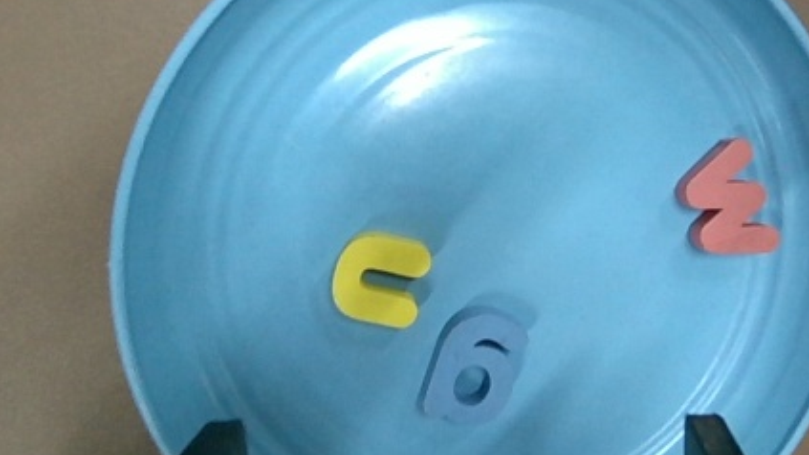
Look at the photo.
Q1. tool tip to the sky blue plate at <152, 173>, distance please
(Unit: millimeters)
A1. It measures 94 millimeters.

